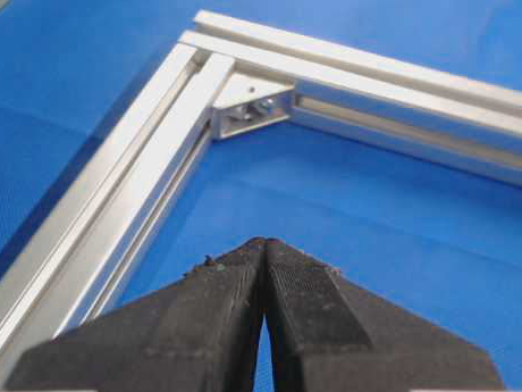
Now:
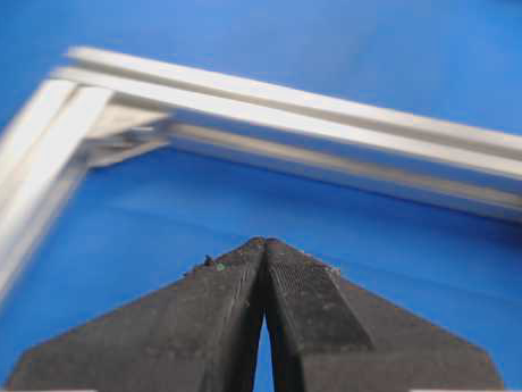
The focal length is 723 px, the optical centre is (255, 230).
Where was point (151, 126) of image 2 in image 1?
[273, 98]
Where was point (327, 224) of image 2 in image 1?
[454, 212]
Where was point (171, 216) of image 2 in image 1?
[291, 194]
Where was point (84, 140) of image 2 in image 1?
[207, 110]
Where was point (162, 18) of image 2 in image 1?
out of view
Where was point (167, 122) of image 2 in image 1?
[289, 94]
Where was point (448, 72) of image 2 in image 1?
out of view
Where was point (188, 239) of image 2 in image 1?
[310, 219]
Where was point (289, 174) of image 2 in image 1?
[413, 156]
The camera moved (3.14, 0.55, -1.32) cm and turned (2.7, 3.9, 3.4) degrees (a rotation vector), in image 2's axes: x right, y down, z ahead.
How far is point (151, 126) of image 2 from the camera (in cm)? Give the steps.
Same point in image 1: (273, 98)
Lens distortion: small
Without the rotation = (273, 98) rotated by (-2.7, -3.9, -3.4) degrees = (217, 133)
Disparity in x = 217 - 151 = 66 px
Pixels from centre = 217 - 255 = -38 px
Depth = (focal length * move right - pixels from centre * move ahead) / disparity = (723 * 3.14 - (-38) * (-1.32)) / 66 = (2270.22 - 50.16) / 66 = 2220.06 / 66 = 33.6 cm
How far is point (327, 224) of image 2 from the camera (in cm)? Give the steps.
Same point in image 1: (454, 212)
Lens distortion: small
Without the rotation = (454, 212) rotated by (-2.7, -3.9, -3.4) degrees = (402, 236)
Disparity in x = 402 - 327 = 75 px
Pixels from centre = 402 - 255 = 147 px
Depth = (focal length * move right - pixels from centre * move ahead) / disparity = (723 * 3.14 - 147 * (-1.32)) / 75 = (2270.22 - (-194.04)) / 75 = 2464.26 / 75 = 32.9 cm
